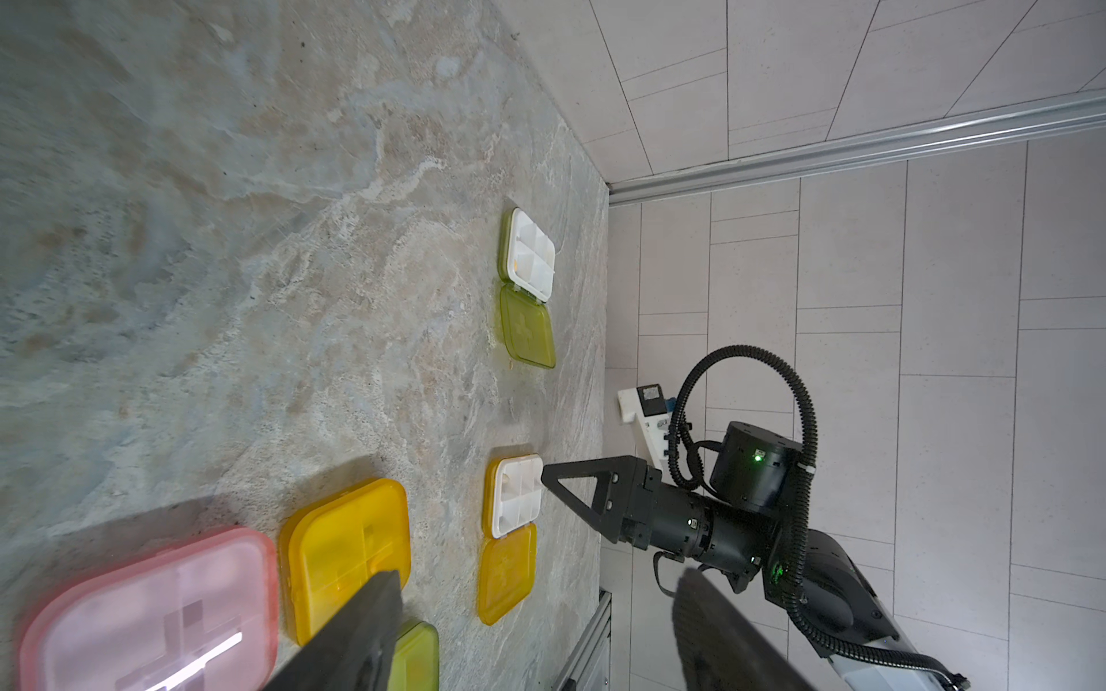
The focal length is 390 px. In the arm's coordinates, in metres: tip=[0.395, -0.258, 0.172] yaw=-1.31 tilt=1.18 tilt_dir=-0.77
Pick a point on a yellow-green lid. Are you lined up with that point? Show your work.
Yellow-green lid: at (416, 646)
Spot straight below the gripper: (206, 498)
Offset right in the picture ~ 0.113 m
Offset up in the picture ~ -0.119 m
Picture right, in the arm's axes = (cos(yaw), sin(yaw)) = (cos(-1.31), sin(-1.31)) = (0.258, -0.966)
Picture up, in the arm's axes = (-sin(yaw), cos(yaw)) = (0.966, 0.258)
Move = offset right * picture right + offset up * picture up = 0.113 * (0.258, -0.966) + (-0.119) * (0.966, 0.258) = (-0.086, -0.140) m
Goal = tip + move = (0.395, -0.258) + (-0.086, -0.140) = (0.309, -0.398) m
Distance to move = sqrt((-0.086)**2 + (-0.140)**2) = 0.164 m
Lined up (within 0.02 m)? 0.164 >= 0.02, so no
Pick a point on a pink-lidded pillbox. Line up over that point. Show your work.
Pink-lidded pillbox: at (170, 622)
Spot straight below the gripper: (206, 498)
Offset right in the picture ~ -0.011 m
Offset up in the picture ~ -0.043 m
Picture right, in the arm's axes = (cos(yaw), sin(yaw)) = (cos(-1.31), sin(-1.31)) = (0.258, -0.966)
Picture up, in the arm's axes = (-sin(yaw), cos(yaw)) = (0.966, 0.258)
Move = offset right * picture right + offset up * picture up = -0.011 * (0.258, -0.966) + (-0.043) * (0.966, 0.258) = (-0.044, 0.000) m
Goal = tip + move = (0.395, -0.258) + (-0.044, 0.000) = (0.351, -0.258) m
Distance to move = sqrt((-0.044)**2 + 0.000**2) = 0.044 m
Lined up before the move (within 0.02 m)? 0.044 >= 0.02, so no
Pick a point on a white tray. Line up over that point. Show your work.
White tray: at (516, 505)
Spot straight below the gripper: (206, 498)
Offset right in the picture ~ 0.262 m
Offset up in the picture ~ -0.076 m
Picture right, in the arm's axes = (cos(yaw), sin(yaw)) = (cos(-1.31), sin(-1.31)) = (0.258, -0.966)
Picture up, in the arm's axes = (-sin(yaw), cos(yaw)) = (0.966, 0.258)
Move = offset right * picture right + offset up * picture up = 0.262 * (0.258, -0.966) + (-0.076) * (0.966, 0.258) = (-0.006, -0.273) m
Goal = tip + move = (0.395, -0.258) + (-0.006, -0.273) = (0.389, -0.531) m
Distance to move = sqrt((-0.006)**2 + (-0.273)**2) = 0.273 m
Lined up before the move (within 0.02 m)? 0.273 >= 0.02, so no
